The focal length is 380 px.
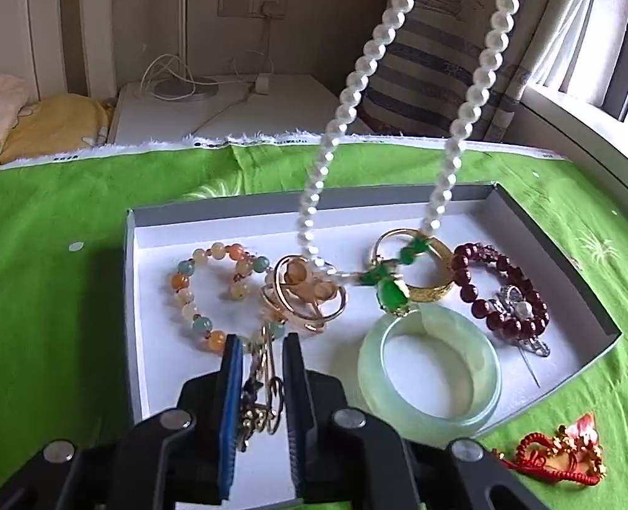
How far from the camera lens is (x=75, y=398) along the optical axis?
0.469 ft

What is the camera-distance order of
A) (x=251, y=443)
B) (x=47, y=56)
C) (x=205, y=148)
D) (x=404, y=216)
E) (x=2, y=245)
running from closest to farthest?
1. (x=251, y=443)
2. (x=2, y=245)
3. (x=404, y=216)
4. (x=205, y=148)
5. (x=47, y=56)

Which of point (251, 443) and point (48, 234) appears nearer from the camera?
point (251, 443)

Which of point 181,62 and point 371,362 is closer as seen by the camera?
point 371,362

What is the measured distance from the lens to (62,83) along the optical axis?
2.327ft

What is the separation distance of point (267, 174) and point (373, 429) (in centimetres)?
25.0

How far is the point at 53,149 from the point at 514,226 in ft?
2.337

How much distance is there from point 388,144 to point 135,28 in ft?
2.417

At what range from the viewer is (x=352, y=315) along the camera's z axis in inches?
8.28

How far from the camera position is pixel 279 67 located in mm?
936

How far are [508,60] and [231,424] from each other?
26.93 inches

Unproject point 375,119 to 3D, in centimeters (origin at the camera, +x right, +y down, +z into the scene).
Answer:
(14.2, -29.7, 80.2)

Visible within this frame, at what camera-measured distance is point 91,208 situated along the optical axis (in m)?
0.239

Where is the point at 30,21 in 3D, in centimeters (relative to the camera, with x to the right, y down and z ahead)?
(-62.3, -54.4, 56.4)

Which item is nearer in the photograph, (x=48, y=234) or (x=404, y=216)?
(x=48, y=234)

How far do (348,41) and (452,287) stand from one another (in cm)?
93.9

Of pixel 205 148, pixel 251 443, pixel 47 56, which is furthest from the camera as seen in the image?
pixel 47 56

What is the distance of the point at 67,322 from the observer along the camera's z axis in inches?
6.68

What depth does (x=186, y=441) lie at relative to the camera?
0.068 meters

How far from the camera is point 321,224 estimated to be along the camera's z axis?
10.08 inches

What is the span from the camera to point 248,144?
33.1 cm

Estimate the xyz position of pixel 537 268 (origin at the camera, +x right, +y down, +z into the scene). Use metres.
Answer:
(0.177, 0.010, 0.265)

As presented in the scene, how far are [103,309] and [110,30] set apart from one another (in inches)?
31.80
